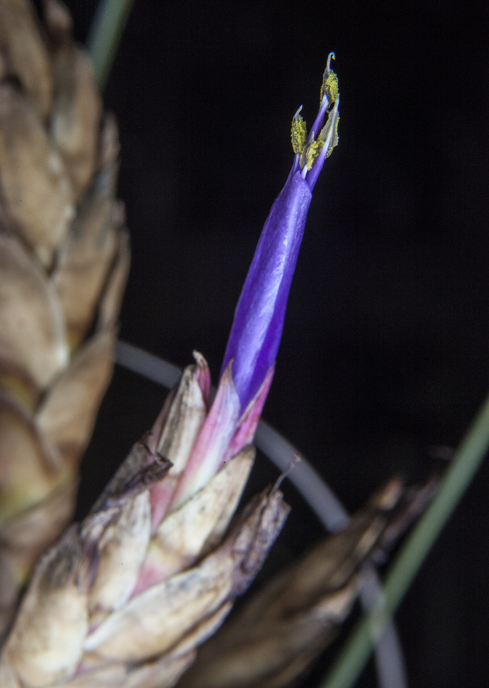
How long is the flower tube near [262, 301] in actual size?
About 0.041 m.

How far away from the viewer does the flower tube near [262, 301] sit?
About 0.064 m.

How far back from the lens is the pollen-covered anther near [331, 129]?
About 0.066 m.

